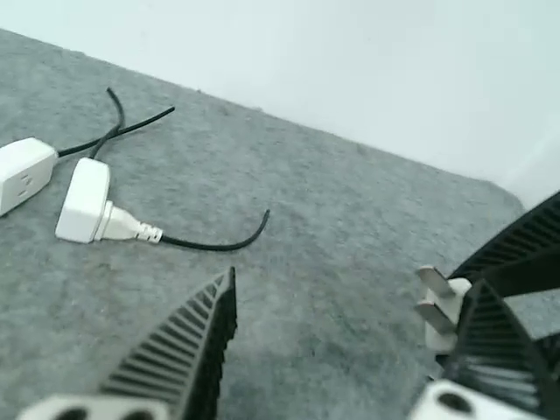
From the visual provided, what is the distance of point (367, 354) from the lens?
10.63 inches

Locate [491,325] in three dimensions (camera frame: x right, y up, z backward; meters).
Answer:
(0.052, -0.027, -0.094)

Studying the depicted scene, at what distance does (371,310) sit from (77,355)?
0.20 m

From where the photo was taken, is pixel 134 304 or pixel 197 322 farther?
pixel 134 304

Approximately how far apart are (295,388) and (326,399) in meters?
0.02

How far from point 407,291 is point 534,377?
26.3 centimetres

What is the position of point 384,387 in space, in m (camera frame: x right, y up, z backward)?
(0.074, -0.115, -0.259)

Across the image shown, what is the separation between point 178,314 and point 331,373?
0.580 feet

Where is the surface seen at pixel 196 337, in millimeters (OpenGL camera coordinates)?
(-18, -30, -94)

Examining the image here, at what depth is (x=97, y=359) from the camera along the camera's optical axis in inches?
7.91

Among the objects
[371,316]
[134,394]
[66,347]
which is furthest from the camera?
[371,316]

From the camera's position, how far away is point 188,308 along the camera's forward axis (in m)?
0.10

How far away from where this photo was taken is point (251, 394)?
0.22m

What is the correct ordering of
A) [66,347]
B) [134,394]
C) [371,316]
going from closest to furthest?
[134,394] < [66,347] < [371,316]

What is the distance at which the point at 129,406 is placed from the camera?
72 millimetres

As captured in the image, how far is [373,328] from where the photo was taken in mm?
289

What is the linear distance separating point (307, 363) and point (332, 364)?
0.059ft

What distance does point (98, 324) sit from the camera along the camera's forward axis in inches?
8.41

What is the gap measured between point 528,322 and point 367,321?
18.8cm

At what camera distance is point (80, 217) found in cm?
23.4

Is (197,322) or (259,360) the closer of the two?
(197,322)

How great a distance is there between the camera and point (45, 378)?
186 millimetres

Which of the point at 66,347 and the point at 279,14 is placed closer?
the point at 66,347
